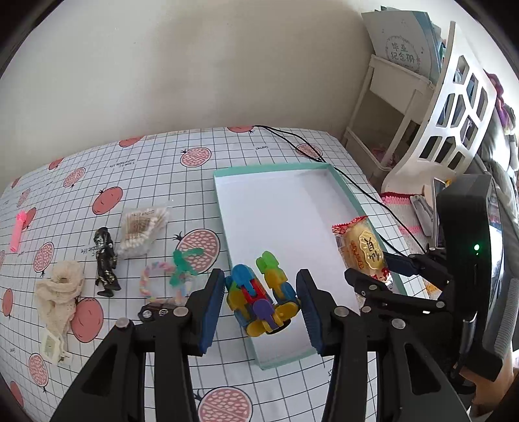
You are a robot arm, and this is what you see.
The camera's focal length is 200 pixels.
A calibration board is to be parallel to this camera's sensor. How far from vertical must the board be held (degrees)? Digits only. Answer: 50
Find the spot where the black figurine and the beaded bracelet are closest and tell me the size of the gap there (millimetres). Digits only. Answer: 27
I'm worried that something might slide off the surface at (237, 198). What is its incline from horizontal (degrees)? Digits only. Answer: 0
